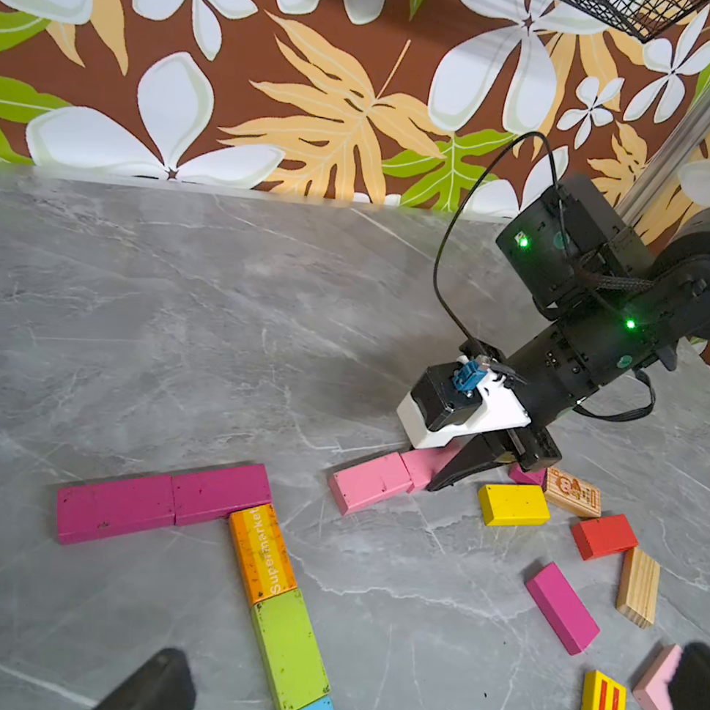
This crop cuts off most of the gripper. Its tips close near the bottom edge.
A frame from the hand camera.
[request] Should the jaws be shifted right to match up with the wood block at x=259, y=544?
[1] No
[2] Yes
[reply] 1
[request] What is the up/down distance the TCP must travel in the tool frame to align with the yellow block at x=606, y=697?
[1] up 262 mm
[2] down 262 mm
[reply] 2
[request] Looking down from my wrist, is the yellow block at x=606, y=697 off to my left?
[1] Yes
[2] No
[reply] 2
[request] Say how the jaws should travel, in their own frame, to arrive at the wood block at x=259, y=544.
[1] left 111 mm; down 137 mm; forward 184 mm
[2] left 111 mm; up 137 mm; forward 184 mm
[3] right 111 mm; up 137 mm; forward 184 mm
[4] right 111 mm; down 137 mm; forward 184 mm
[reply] 1
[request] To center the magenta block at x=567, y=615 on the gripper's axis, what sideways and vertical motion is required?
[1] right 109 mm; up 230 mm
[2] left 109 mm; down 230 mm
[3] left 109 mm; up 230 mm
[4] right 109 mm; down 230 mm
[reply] 4
